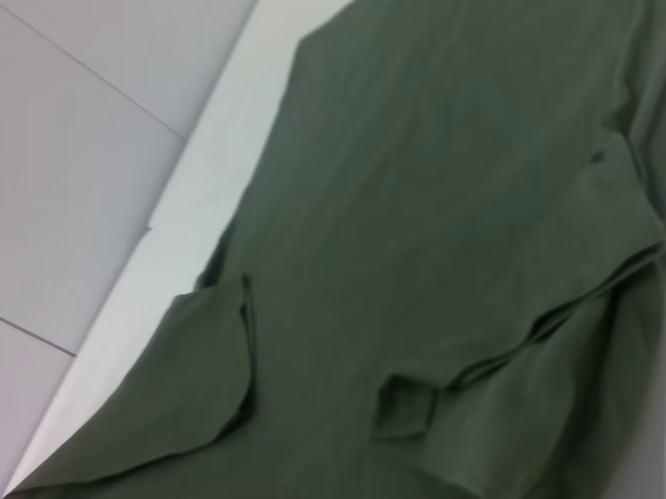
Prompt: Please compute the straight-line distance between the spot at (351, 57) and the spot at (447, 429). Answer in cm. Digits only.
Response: 50.3

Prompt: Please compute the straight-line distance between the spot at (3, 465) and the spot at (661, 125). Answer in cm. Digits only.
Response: 85.6

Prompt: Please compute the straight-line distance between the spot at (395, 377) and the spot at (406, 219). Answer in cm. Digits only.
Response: 12.7

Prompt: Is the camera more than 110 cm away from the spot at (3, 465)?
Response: no

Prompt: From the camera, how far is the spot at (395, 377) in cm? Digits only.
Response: 36.8

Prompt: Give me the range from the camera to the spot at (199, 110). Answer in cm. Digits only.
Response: 115.9

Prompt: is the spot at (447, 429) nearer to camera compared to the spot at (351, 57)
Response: yes

